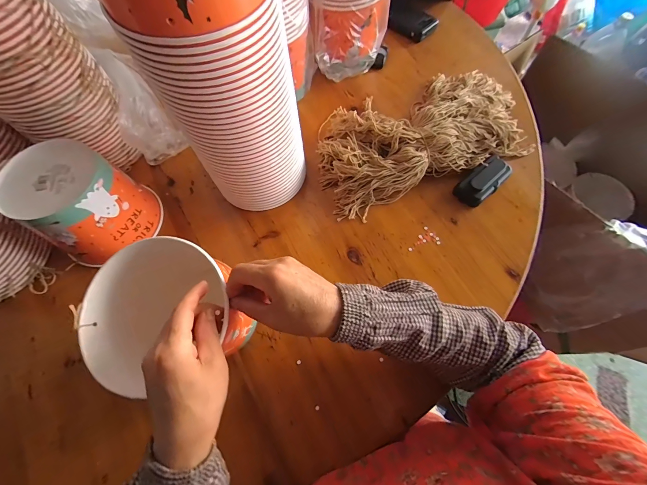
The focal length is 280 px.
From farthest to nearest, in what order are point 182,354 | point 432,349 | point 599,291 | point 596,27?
point 596,27 > point 599,291 > point 432,349 > point 182,354

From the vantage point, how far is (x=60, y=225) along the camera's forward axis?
1.205 ft

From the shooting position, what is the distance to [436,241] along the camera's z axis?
18.01 inches

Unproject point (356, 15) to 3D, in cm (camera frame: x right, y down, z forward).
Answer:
(6.1, -41.1, 50.8)

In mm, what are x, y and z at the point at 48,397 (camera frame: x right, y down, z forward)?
(-393, 222, 401)

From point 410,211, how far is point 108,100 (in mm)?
543

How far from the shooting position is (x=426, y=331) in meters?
0.284

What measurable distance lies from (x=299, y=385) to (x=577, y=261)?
637 millimetres

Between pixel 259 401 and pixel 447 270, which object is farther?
pixel 447 270

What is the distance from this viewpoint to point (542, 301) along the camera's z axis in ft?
2.293

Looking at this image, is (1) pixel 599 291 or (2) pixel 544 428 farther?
(1) pixel 599 291

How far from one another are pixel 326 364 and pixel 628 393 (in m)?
1.276

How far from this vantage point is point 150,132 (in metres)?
0.519

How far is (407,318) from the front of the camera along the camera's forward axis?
28.0 centimetres

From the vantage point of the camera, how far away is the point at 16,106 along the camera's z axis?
0.396 m

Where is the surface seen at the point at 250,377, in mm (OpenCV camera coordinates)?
(-104, 191, 396)

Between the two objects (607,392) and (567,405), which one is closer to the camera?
(567,405)

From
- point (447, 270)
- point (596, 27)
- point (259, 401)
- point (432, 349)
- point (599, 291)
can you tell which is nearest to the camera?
point (432, 349)

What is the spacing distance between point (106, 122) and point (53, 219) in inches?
8.36

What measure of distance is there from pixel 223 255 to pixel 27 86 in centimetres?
34.2

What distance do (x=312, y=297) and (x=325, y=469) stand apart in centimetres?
25.0

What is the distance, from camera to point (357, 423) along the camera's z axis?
37.0cm

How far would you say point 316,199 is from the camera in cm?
50.1
